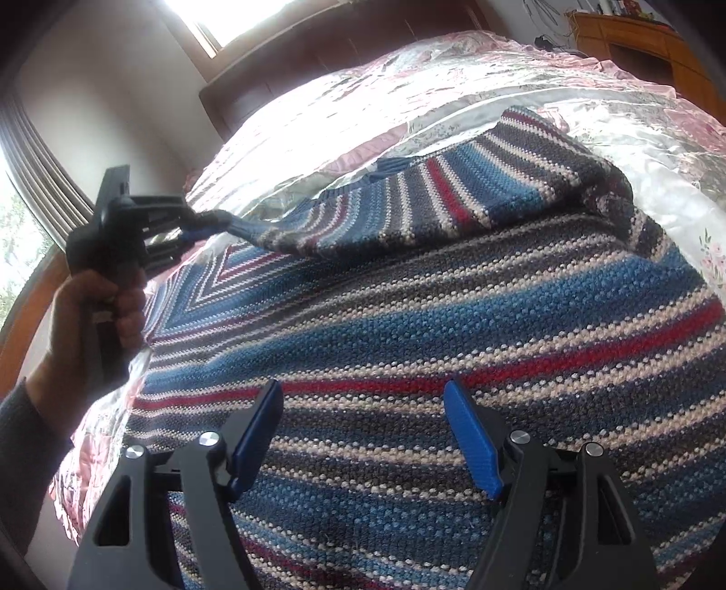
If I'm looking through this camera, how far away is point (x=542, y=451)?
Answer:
It's about 6.1 centimetres away.
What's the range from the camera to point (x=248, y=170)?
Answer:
Somewhere near 72.3 centimetres.
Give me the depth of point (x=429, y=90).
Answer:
Close to 49.8 centimetres.
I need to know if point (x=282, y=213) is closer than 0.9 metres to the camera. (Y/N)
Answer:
Y
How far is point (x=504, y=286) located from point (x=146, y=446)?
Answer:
About 32.8 centimetres, straight-line.
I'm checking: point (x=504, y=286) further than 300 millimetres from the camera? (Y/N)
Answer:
N
